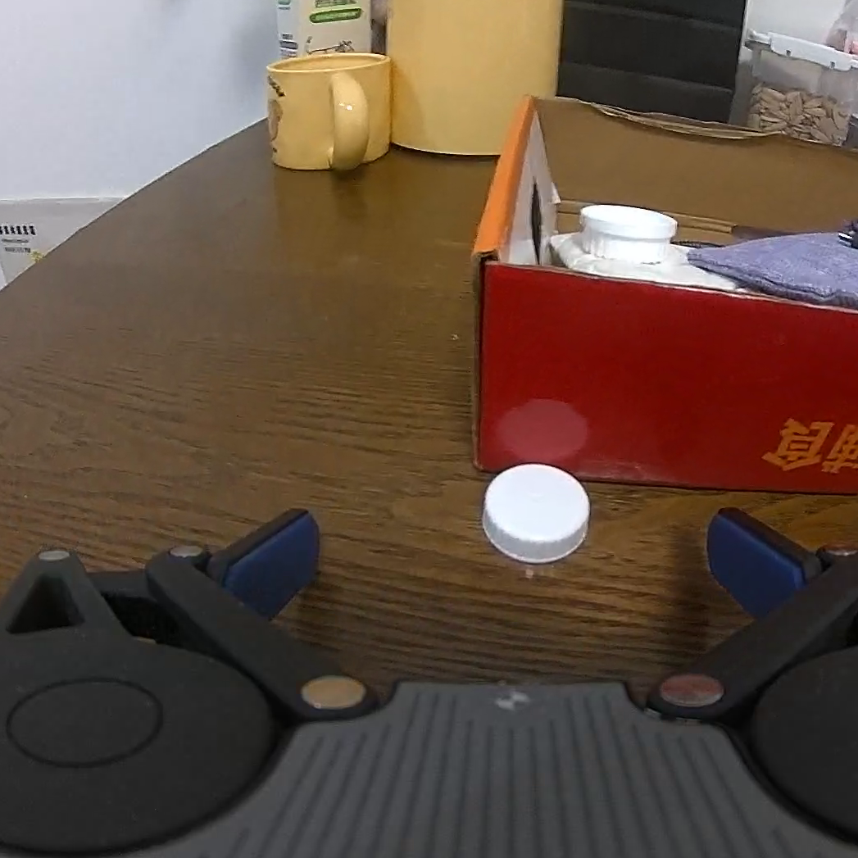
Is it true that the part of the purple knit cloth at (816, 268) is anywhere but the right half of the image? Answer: No
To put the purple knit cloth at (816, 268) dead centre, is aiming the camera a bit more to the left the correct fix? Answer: No
